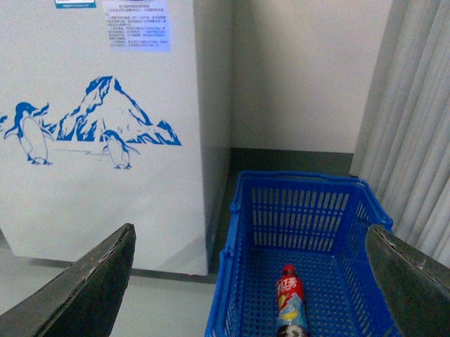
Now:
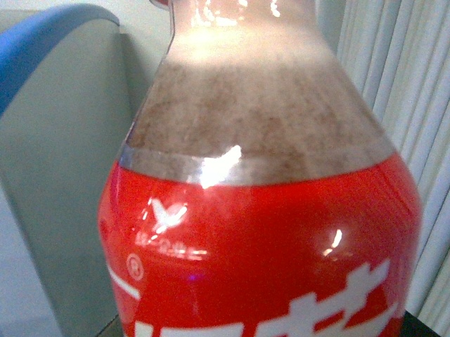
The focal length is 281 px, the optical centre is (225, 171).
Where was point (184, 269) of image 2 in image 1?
out of view
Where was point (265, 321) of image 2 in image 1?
out of view
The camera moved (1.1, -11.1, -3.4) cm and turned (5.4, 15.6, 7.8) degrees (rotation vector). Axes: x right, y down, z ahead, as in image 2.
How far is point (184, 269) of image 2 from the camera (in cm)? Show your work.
Match in image 1: out of view, so can't triangulate
Estimated depth ≈ 9.0 cm
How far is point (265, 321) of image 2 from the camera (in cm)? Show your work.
Match in image 1: out of view, so can't triangulate
Estimated depth ≈ 8.3 cm
